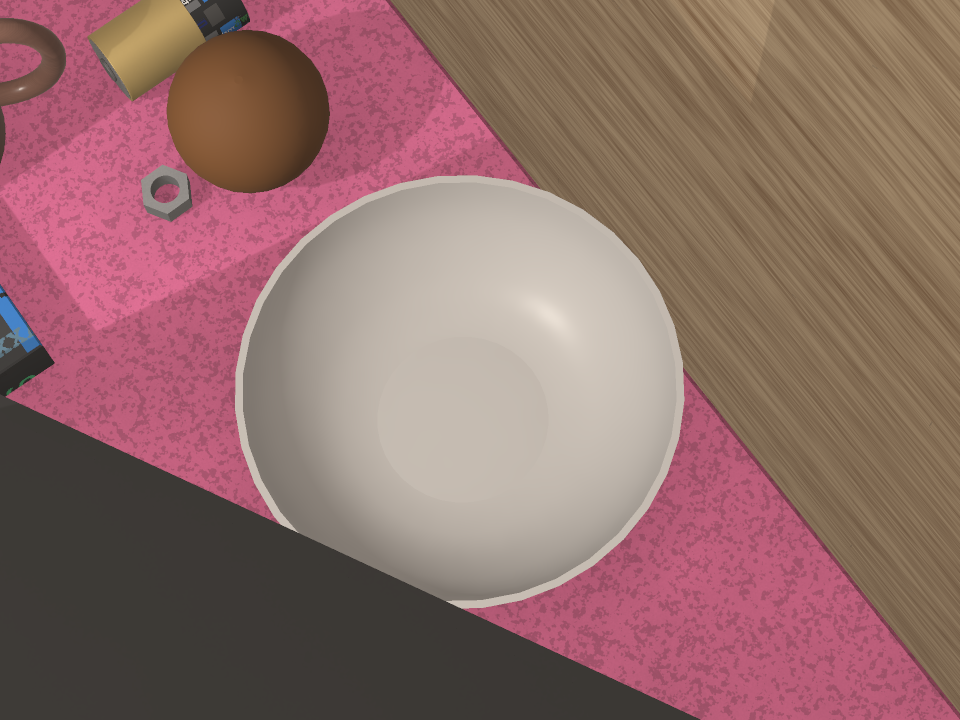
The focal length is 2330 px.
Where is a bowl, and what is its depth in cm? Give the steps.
Location: (461, 388)
Opposite edges: (264, 288), (666, 475)
Size in pixels = sqrt((666 - 264)**2 + (475 - 288)**2) = 443 px
True size ~ 17.4 cm
Distance from the camera = focal length * true size / size in pixels = 2330 * 17.4 / 443 = 91.5 cm
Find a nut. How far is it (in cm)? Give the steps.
Location: (160, 180)
Opposite edges: (163, 165), (169, 220)
Size in pixels = sqrt((169 - 163)**2 + (220 - 165)**2) = 55 px
True size ~ 2.4 cm
Distance from the camera = focal length * true size / size in pixels = 2330 * 2.4 / 55 = 101.7 cm
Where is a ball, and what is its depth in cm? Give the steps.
Location: (248, 111)
Opposite edges: (222, 34), (274, 188)
Size in pixels = sqrt((274 - 222)**2 + (188 - 34)**2) = 163 px
True size ~ 6.6 cm
Distance from the camera = focal length * true size / size in pixels = 2330 * 6.6 / 163 = 94.3 cm
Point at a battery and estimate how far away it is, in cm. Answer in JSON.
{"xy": [160, 38], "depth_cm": 96.9}
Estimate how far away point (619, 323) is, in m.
0.936
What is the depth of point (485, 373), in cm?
95.4
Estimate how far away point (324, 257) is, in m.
0.933
